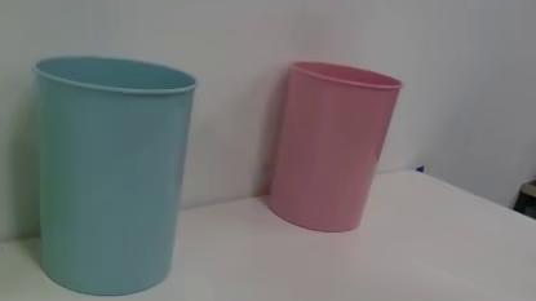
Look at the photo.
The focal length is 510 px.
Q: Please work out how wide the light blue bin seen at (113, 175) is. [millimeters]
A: Roughly 146 millimeters
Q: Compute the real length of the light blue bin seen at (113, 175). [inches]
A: Roughly 10.5 inches
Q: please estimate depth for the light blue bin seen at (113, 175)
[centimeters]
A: Roughly 48.7 centimeters
